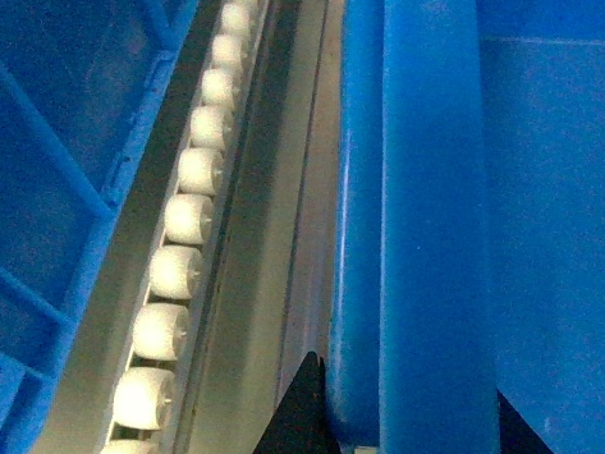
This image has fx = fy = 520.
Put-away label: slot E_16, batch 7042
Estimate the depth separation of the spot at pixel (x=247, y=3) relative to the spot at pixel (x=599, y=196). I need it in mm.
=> 178 millimetres
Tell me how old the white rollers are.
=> Can't tell from the photo
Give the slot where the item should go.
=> The item should go in slot E_16.
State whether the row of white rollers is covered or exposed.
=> Exposed
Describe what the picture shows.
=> A close-up from above shows a row of white rollers set in a metal rail, with blue plastic surfaces on both sides and dark gripper parts at the bottom edge.
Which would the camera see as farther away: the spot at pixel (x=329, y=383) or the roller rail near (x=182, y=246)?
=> The roller rail near (x=182, y=246)
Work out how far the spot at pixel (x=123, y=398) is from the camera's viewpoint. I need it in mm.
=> 255 millimetres
